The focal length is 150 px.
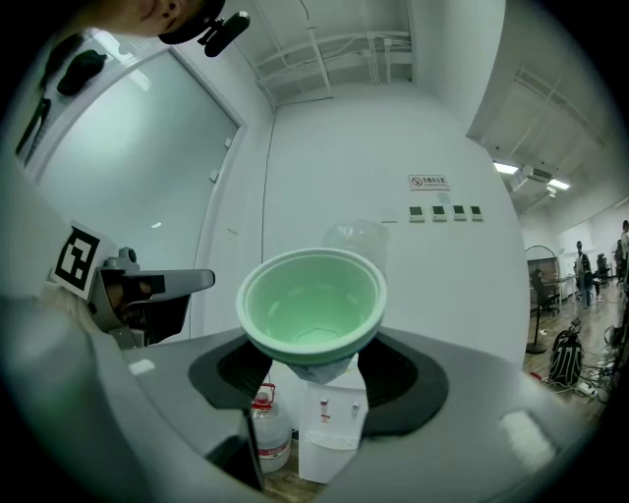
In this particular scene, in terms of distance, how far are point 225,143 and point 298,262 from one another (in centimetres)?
135.5

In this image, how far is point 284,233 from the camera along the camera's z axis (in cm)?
92.5

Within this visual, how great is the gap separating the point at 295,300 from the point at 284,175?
1147 mm

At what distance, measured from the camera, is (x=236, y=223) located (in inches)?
40.09

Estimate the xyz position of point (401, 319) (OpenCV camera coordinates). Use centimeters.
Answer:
(43.5, 34.8, 63.0)

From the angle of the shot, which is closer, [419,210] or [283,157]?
[419,210]

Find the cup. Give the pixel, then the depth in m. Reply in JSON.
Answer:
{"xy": [312, 302], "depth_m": 0.104}

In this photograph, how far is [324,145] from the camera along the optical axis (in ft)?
3.36

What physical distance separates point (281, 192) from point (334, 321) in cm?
105.7

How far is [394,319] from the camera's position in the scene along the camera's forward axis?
2.099 feet

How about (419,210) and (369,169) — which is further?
(369,169)

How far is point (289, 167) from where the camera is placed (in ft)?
3.48

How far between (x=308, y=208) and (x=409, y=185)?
0.65 meters

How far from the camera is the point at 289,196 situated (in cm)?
98.4

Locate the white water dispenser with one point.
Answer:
(328, 431)

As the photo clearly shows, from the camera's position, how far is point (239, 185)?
103.5 cm

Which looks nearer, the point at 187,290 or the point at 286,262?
the point at 286,262

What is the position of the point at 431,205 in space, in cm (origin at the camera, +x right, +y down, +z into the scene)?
(69.0, -25.7, 70.9)

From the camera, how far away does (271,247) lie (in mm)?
929
